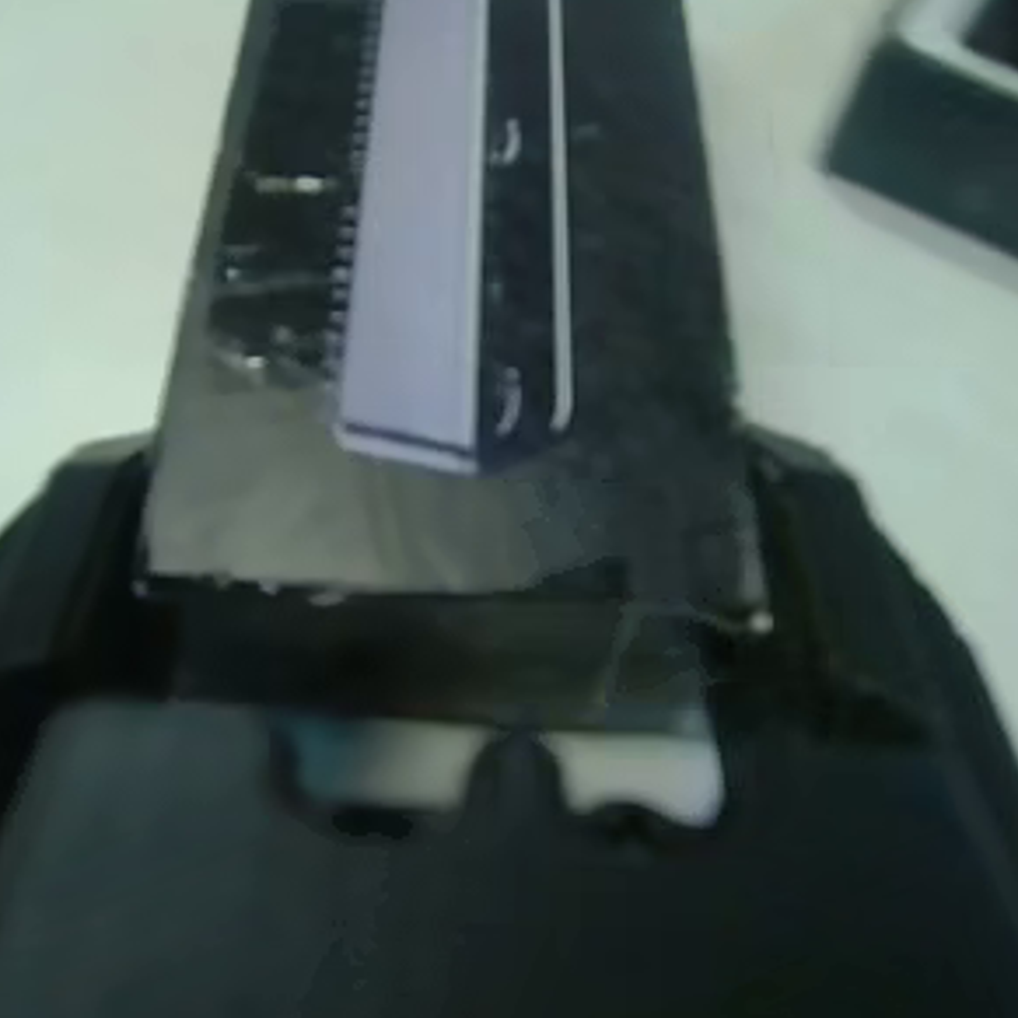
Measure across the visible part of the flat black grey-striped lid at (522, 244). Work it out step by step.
True size ~ 5.2 cm
Opposite edges: (203, 225), (720, 257)
Size in pixels = sqrt((720 - 203)**2 + (257 - 225)**2) = 518 px
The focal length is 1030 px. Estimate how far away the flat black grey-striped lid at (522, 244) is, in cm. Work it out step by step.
Depth = focal length * true size / size in pixels = 1030 * 5.2 / 518 = 10.3 cm
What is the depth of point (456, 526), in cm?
8.9
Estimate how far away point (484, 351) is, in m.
0.097
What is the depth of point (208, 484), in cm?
9.0
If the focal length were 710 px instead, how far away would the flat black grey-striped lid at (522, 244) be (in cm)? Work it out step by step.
Depth = focal length * true size / size in pixels = 710 * 5.2 / 518 = 7.1 cm
